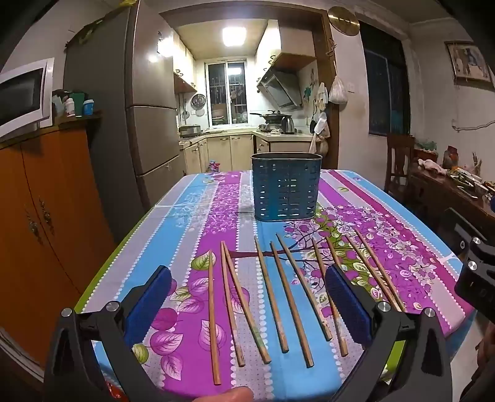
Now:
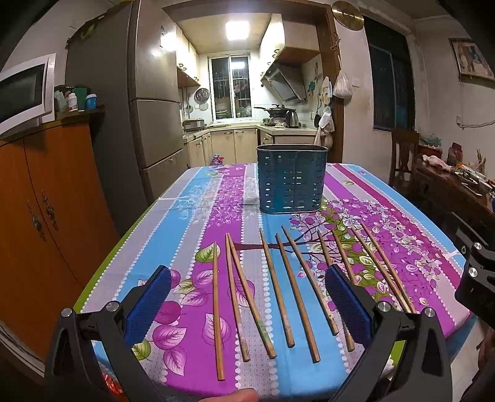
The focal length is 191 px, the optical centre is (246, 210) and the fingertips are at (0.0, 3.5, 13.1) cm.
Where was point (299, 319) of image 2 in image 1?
[292, 326]
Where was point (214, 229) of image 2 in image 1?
[209, 237]
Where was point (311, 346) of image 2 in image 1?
[305, 351]
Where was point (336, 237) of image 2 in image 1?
[330, 244]
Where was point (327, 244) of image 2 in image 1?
[321, 252]
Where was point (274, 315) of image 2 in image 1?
[268, 322]
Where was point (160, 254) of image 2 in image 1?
[156, 261]
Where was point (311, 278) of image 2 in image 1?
[305, 285]
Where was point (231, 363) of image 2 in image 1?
[226, 368]
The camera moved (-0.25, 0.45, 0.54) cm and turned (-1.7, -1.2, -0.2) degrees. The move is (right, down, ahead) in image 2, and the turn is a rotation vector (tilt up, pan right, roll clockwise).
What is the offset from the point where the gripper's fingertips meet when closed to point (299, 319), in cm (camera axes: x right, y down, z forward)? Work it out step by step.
Match in image 1: (292, 326)
Lens distortion: too large to triangulate
Depth by eye ≈ 19.1 cm
Right of the camera ≈ 6.1 cm
Down from the camera ≈ 12.8 cm
Offset = (right, down, depth) - fingertips = (6.1, 12.8, 19.1) - (0.0, 3.5, 13.1) = (6.1, 9.3, 6.0) cm
Would closing now pinch that exact spot? no
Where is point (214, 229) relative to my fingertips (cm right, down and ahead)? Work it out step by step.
Match in image 1: (209, 237)
Lens distortion: small
Corrected for the turn = (209, 237) rotated by (1.7, 1.2, 0.2) degrees = (213, 231)
Shift in y = 231 - 229 = 2 px, too small to triangulate
Depth by eye ≈ 36.9 cm
Right of the camera ≈ -6.4 cm
Down from the camera ≈ 3.6 cm
Offset = (right, down, depth) - fingertips = (-6.4, 3.6, 36.9) - (0.0, 3.5, 13.1) = (-6.4, 0.1, 23.8) cm
Would closing now pinch that exact spot? no
